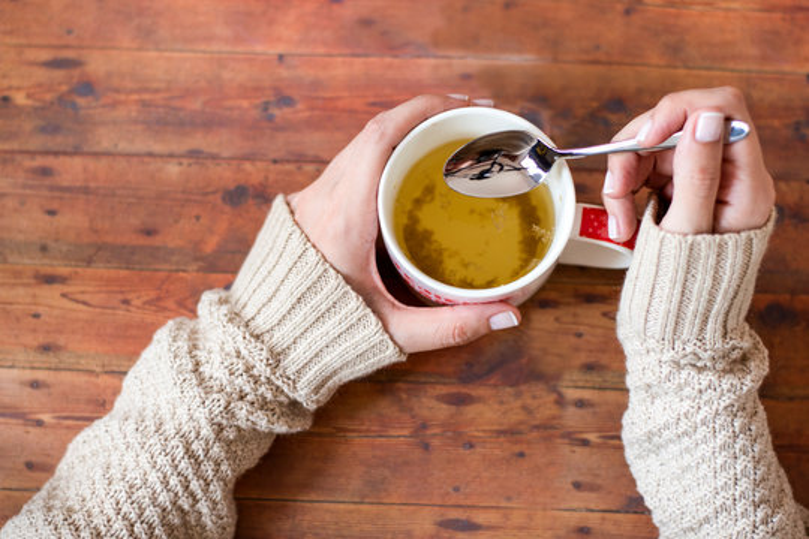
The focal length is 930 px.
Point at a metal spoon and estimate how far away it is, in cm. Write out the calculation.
Location: (534, 159)
Edges: (444, 174), (749, 129)
Span in the image = sqrt((749 - 444)**2 + (174 - 129)**2) = 308 px
Actual span ~ 14.1 cm
Depth = focal length * actual span / span in the image = 930 * 14.1 / 308 = 42.6 cm
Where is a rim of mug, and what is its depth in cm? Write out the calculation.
Location: (495, 289)
Edges: (396, 147), (544, 273)
Span in the image = sqrt((544 - 396)**2 + (273 - 147)**2) = 194 px
Actual span ~ 8.5 cm
Depth = focal length * actual span / span in the image = 930 * 8.5 / 194 = 40.7 cm
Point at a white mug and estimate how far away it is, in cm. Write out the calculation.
Location: (567, 211)
Edges: (387, 163), (626, 265)
Span in the image = sqrt((626 - 387)**2 + (265 - 163)**2) = 260 px
Actual span ~ 11.8 cm
Depth = focal length * actual span / span in the image = 930 * 11.8 / 260 = 42.2 cm
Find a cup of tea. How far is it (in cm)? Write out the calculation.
Location: (477, 226)
Edges: (381, 184), (626, 265)
Span in the image = sqrt((626 - 381)**2 + (265 - 184)**2) = 258 px
Actual span ~ 12.3 cm
Depth = focal length * actual span / span in the image = 930 * 12.3 / 258 = 44.3 cm
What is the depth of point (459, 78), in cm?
50.9
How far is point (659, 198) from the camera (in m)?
0.441
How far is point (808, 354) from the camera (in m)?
0.489
